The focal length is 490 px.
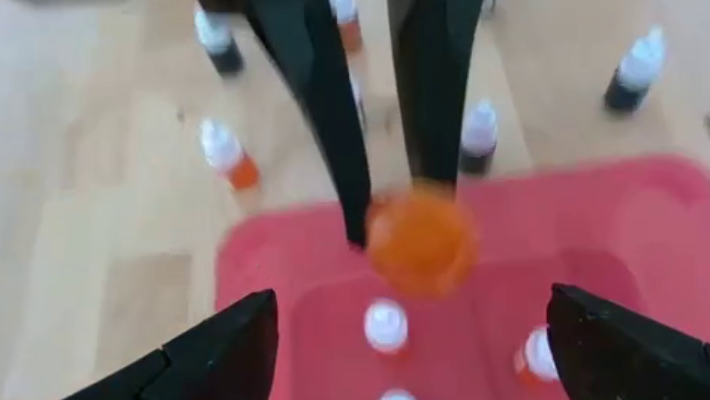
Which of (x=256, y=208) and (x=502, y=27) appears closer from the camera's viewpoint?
(x=256, y=208)

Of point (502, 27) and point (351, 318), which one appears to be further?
point (502, 27)

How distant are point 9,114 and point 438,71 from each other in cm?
35.0

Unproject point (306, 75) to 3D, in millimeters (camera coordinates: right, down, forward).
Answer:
(-10, -26, 104)

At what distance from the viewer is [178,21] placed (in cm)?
36.2

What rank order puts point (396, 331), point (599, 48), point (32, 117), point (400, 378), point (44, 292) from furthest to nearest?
point (32, 117), point (599, 48), point (44, 292), point (400, 378), point (396, 331)

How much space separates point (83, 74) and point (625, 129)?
35.7 centimetres

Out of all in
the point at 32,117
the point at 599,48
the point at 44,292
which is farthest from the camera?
the point at 32,117

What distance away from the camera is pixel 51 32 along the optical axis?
377 mm

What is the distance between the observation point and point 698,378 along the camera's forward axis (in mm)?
62

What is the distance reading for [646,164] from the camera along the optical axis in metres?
0.182

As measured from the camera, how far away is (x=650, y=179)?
0.637ft

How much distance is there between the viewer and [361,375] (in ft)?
0.732

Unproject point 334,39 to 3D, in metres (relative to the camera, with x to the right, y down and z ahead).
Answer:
(-0.004, -0.034, 0.103)

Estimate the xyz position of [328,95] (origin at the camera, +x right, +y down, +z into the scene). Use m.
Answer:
(-0.006, -0.022, 0.105)

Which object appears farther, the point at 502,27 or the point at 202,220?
the point at 502,27

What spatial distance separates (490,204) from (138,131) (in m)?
0.231

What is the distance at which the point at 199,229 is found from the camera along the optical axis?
27.4cm

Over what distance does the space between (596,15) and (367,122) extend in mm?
167

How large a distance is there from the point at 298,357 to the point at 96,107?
226mm

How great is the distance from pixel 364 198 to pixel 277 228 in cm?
9.5

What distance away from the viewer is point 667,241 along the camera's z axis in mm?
208

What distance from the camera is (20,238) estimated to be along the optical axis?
0.946ft
